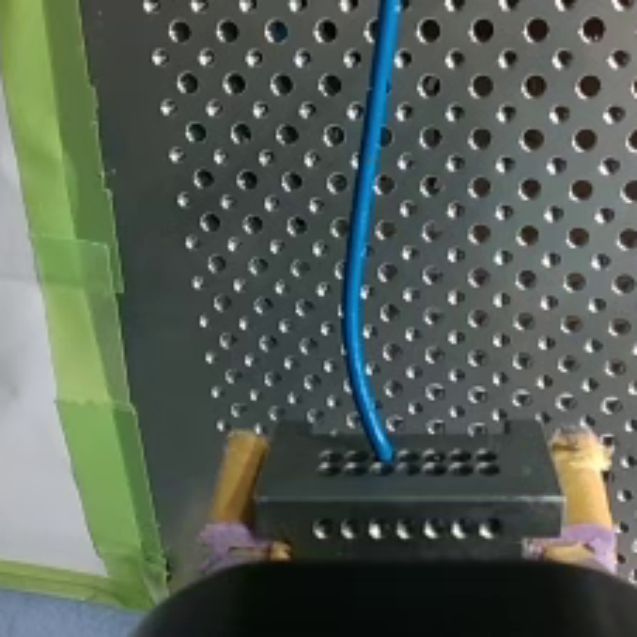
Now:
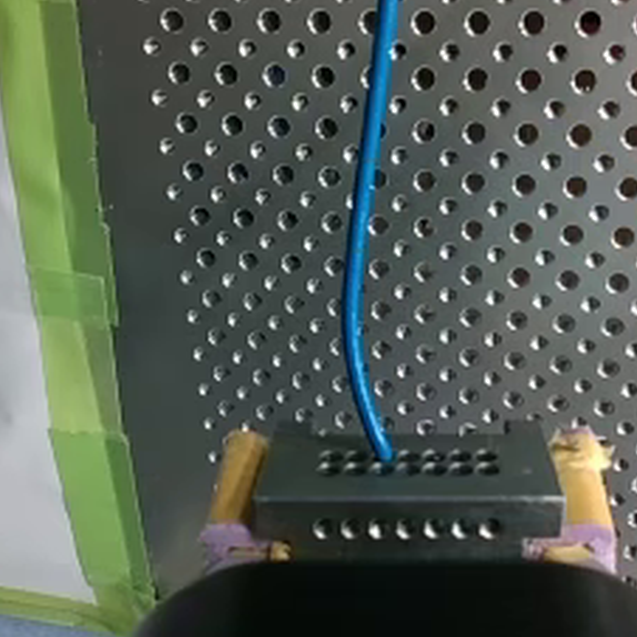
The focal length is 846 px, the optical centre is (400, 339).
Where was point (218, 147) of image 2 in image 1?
[220, 108]
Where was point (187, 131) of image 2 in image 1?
[188, 91]
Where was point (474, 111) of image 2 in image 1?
[481, 64]
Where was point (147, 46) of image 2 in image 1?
[147, 4]
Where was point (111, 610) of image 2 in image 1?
[122, 582]
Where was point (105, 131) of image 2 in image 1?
[106, 93]
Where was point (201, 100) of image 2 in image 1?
[202, 58]
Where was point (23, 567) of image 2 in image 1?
[34, 541]
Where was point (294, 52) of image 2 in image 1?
[296, 6]
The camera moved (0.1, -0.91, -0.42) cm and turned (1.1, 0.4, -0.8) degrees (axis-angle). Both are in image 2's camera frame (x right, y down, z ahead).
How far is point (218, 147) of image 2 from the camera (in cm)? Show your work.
Match in image 1: (220, 108)
Lens distortion: small
With the camera's turn undone = (220, 108) rotated by (-1.1, -0.4, 0.8) degrees = (218, 123)
Shift in y = 123 - 147 = -24 px
Pixels from centre = 123 - 339 = -216 px
Depth = (focal length · move down - pixels from centre · move ahead) / shift = (846 · (-0.91) - (-216) · (-0.42)) / (-24) = (-769.86 - 90.72) / (-24) = -860.58 / (-24) = 35.9 cm
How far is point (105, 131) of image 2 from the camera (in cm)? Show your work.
Match in image 1: (106, 93)
Lens distortion: small
With the camera's turn undone = (106, 93) rotated by (-1.1, -0.4, 0.8) degrees = (104, 106)
Shift in y = 106 - 131 = -25 px
Pixels from centre = 106 - 339 = -233 px
Depth = (focal length · move down - pixels from centre · move ahead) / shift = (846 · (-0.91) - (-233) · (-0.42)) / (-25) = (-769.86 - 97.86) / (-25) = -867.72 / (-25) = 34.7 cm
